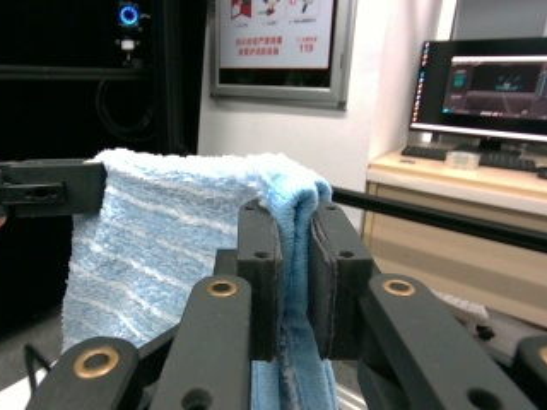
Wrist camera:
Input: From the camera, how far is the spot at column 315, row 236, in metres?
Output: roughly 0.091 m
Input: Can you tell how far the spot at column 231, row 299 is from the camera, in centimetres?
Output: roughly 6.5 cm
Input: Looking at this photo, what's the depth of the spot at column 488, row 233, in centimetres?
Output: roughly 88.0 cm
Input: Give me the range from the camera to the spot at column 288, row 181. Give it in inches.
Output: roughly 4.3 in
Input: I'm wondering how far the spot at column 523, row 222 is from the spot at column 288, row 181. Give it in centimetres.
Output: roughly 122.5 cm
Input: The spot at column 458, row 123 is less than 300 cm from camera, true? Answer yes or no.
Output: yes
